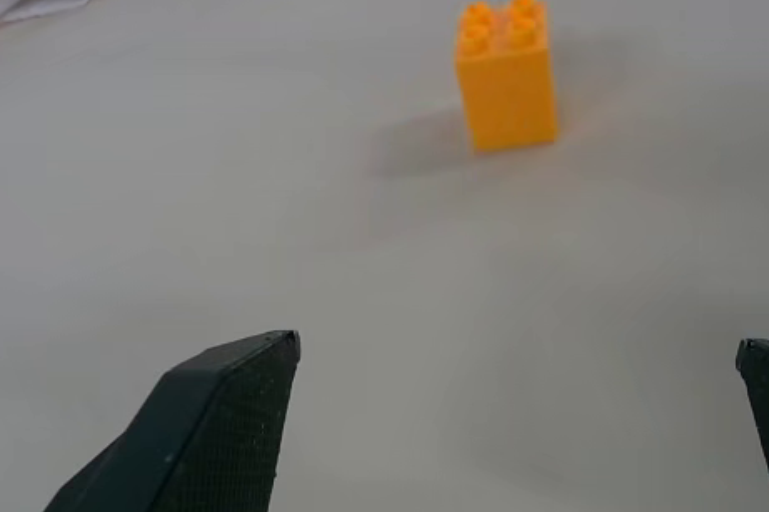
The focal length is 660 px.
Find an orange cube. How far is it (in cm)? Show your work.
Position in the image: (507, 72)
Opposite edges: (497, 7), (511, 147)
Apparent span = √((511 − 497)² + (147 − 7)²) = 141 px
Actual span ≈ 5.1 cm
Depth = focal length × actual span / apparent span = 660 × 5.1 / 141 = 23.9 cm
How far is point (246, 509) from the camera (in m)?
0.078
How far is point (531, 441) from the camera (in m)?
0.163
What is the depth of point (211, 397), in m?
0.071
